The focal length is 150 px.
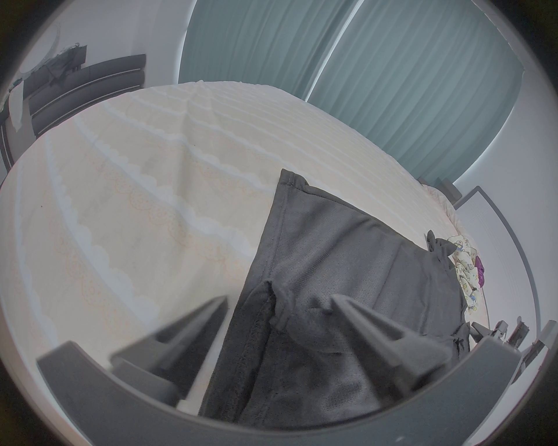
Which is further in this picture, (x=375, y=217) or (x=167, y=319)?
(x=375, y=217)

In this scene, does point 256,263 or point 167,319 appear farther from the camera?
point 256,263

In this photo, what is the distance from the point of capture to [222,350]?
0.233ft

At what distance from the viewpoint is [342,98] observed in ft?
3.291

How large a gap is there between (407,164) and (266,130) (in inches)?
64.77

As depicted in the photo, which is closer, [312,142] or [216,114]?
[216,114]

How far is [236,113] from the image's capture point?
290 mm

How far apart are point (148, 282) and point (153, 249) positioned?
0.024m

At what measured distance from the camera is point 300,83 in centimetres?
101.9

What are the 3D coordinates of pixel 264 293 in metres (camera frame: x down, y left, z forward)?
(0.049, 0.010, 0.099)

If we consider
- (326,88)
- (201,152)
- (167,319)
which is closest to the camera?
(167,319)

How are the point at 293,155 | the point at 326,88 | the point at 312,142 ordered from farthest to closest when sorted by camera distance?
the point at 326,88, the point at 312,142, the point at 293,155

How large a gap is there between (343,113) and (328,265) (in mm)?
1487

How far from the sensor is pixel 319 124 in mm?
517

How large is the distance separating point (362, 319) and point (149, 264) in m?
0.135

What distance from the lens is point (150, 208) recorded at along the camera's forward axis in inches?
4.09

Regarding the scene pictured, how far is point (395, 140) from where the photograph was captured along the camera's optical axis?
3.506ft

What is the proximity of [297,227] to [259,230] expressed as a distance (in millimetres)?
37

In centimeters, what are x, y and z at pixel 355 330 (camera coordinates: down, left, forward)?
(5.4, -3.9, 6.1)

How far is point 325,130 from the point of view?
48.6 cm

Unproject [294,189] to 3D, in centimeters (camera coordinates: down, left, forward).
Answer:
(-3.9, -1.9, 17.3)

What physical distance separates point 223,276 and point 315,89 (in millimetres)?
1547

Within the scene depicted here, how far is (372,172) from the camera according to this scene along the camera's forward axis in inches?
15.52
